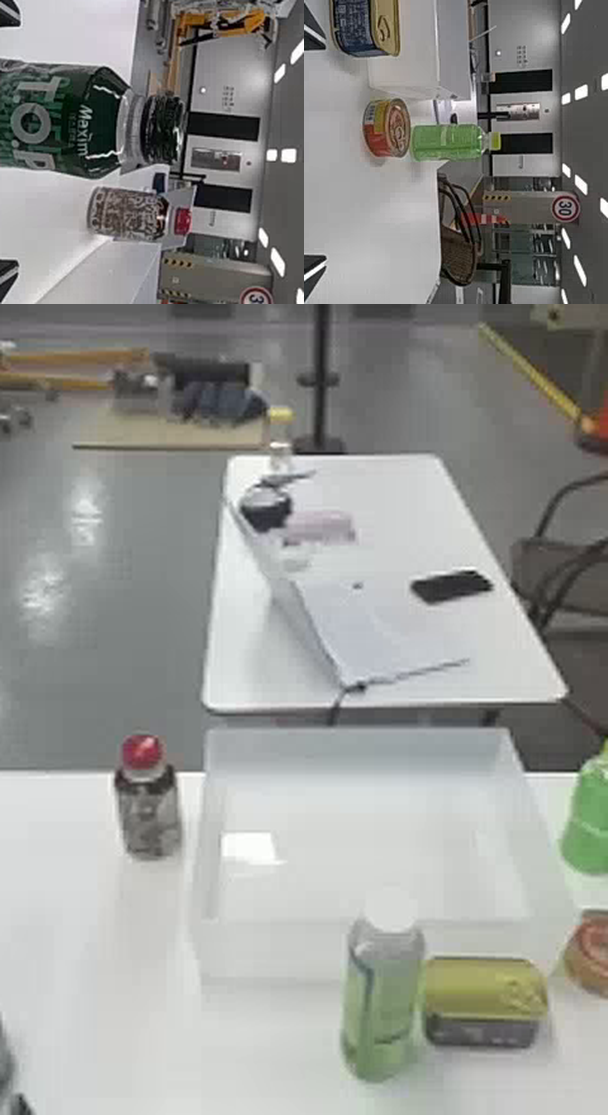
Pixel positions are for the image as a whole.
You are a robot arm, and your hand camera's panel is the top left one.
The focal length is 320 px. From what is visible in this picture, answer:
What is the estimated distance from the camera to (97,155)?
0.169 m

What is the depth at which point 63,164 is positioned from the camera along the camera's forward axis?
0.171m

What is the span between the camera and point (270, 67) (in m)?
6.684

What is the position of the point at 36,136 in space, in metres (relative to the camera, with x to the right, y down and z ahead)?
(-0.057, -0.008, 0.165)

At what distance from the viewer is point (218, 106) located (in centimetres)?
681.4

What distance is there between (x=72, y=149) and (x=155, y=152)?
0.045m

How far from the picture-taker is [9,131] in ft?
0.550

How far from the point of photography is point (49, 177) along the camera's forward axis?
0.339 m

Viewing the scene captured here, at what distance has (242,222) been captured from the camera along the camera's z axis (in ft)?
23.608

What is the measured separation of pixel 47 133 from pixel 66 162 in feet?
0.059

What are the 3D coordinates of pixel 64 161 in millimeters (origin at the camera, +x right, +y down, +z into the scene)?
(-44, 5, 169)

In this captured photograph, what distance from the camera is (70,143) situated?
6.41 inches
